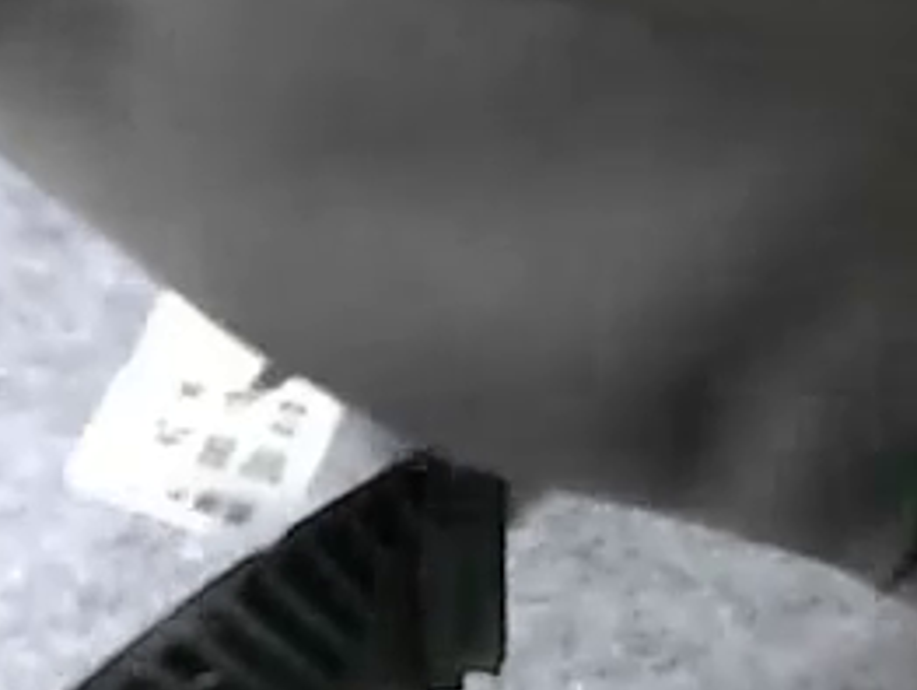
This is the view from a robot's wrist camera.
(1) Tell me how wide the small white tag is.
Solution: 1.7 centimetres
